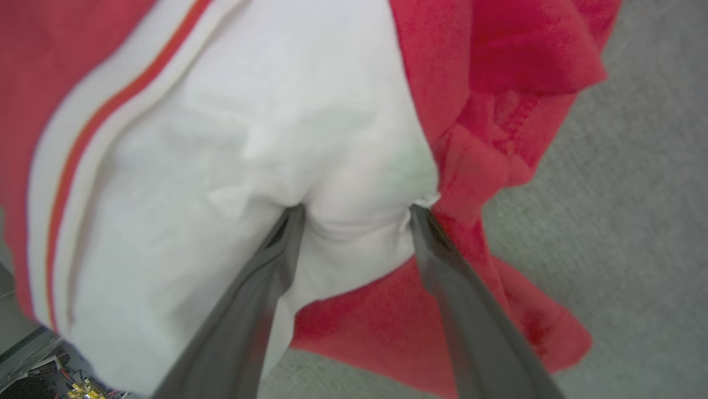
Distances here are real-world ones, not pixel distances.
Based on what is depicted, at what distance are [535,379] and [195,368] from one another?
6.9 centimetres

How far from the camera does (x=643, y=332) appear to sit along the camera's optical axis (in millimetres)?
106

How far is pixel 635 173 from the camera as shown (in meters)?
0.088

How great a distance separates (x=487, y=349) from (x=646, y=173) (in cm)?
8.7

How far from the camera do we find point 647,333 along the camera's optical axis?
10.6 cm

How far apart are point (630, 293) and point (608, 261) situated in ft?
0.062

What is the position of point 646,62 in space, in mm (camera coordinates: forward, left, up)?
(79, -92, 42)

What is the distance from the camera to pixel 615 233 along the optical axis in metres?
0.095

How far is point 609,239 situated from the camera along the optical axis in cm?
9.6

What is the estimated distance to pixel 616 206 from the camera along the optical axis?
0.092 m

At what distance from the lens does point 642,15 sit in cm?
7.6

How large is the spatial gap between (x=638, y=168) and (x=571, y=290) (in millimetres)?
50

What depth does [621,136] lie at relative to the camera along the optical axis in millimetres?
85

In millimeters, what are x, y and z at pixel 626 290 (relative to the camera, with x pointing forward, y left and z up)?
(101, -108, -37)

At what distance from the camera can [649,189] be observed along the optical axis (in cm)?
8.9

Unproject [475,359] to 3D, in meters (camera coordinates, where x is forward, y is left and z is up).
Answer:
(0.059, -0.027, -0.036)
